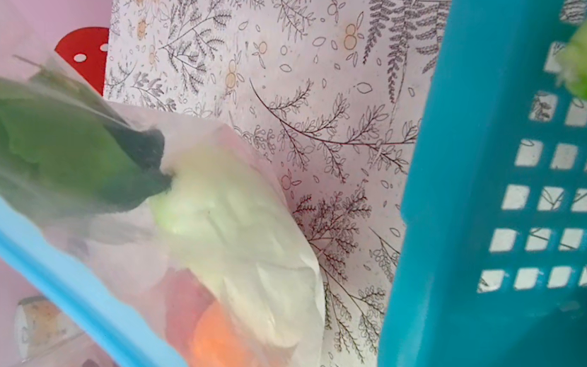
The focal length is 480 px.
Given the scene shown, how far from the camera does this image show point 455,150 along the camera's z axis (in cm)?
11.6

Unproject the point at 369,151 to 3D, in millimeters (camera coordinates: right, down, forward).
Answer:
(39, -17, 265)

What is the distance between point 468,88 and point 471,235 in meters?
0.033

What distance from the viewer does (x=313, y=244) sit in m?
0.300

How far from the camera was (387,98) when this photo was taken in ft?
0.836

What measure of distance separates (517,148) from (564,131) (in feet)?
0.052

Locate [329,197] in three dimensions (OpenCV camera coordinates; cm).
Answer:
(1.9, 0.7, 28.8)

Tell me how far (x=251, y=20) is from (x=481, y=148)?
25.5 cm

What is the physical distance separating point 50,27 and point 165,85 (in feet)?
0.750

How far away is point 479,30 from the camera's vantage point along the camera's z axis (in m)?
0.110

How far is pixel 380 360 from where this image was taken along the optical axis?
0.133m

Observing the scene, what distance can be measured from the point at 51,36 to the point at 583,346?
1.945ft

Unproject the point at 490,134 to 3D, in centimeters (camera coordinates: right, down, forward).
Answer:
(4.3, -1.1, 11.2)

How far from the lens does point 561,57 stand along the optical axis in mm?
103

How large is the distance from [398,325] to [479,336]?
0.022 metres

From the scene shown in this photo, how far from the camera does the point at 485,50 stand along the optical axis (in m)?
0.110

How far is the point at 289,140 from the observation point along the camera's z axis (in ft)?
1.024

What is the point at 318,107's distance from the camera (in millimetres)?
291
